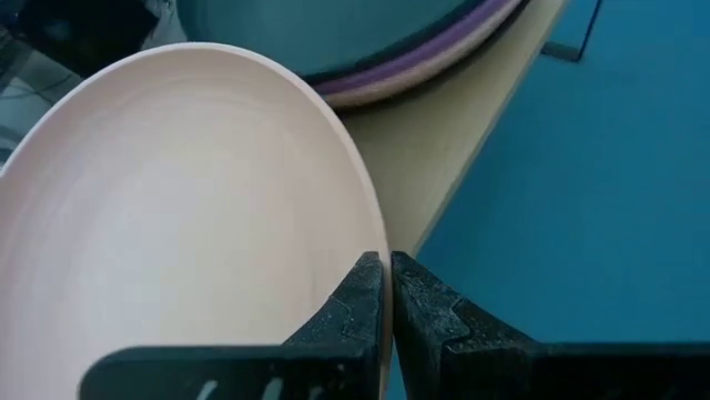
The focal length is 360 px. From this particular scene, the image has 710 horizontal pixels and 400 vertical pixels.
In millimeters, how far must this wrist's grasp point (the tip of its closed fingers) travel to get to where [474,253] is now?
200

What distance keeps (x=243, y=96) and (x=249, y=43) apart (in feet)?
0.210

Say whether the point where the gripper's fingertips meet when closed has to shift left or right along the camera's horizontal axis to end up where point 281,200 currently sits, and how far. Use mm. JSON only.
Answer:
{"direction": "left", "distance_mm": 40}

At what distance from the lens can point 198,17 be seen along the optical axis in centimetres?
19.8

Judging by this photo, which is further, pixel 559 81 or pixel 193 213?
pixel 559 81

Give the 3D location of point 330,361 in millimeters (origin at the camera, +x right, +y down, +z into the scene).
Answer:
(-3, 15, 34)

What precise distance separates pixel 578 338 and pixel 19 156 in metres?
0.336

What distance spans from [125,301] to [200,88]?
9.8 centimetres

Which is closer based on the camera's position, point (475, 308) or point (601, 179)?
point (475, 308)

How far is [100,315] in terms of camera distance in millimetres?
157

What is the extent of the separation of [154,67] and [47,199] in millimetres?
81

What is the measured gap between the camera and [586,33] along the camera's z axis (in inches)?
11.18

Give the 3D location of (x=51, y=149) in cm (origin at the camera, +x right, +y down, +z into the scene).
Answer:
(-13.5, -2.4, 15.7)

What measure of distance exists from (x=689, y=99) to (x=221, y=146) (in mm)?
335

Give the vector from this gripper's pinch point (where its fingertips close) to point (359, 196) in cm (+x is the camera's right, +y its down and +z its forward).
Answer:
(-0.9, -2.2, 0.5)

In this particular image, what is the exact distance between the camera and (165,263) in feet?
0.510

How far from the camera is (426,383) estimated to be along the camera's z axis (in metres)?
0.069

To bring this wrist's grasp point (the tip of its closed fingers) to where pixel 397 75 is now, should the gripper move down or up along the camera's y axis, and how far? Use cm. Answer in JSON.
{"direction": "up", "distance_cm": 7.0}

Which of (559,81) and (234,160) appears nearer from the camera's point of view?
(234,160)

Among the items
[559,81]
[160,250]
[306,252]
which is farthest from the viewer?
[559,81]

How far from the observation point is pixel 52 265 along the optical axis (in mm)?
162

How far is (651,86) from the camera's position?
0.281 meters

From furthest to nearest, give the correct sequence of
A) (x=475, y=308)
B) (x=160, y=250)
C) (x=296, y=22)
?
(x=296, y=22) > (x=160, y=250) > (x=475, y=308)

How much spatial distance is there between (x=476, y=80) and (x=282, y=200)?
0.110 meters

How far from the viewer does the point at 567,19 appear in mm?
319

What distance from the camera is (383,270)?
0.288 feet

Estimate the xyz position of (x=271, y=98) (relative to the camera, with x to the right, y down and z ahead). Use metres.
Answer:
(-0.033, -0.040, 0.136)
